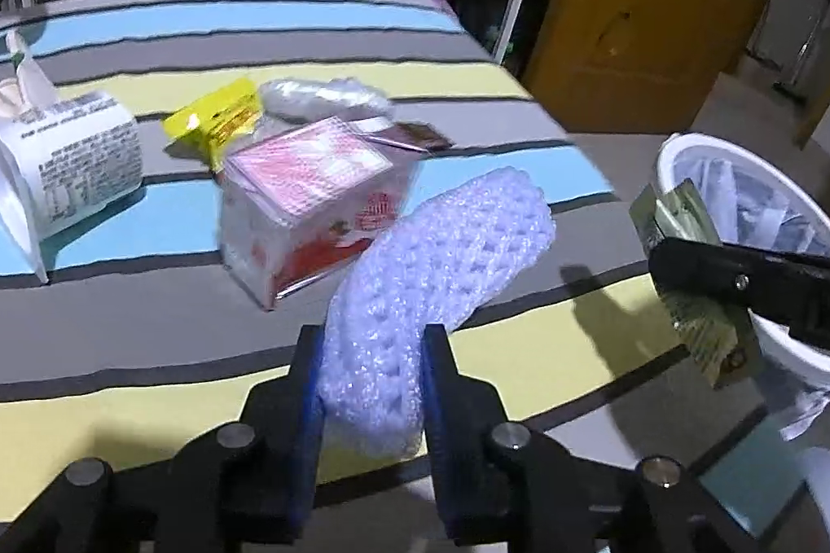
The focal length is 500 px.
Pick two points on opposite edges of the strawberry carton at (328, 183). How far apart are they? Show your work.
Actual size ≈ 7.5 cm
Endpoints: (220, 250), (391, 145)
Apparent size = √((391 - 220)² + (250 - 145)²) = 201 px
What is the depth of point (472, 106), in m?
0.321
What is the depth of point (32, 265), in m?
0.171
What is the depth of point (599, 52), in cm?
115.6
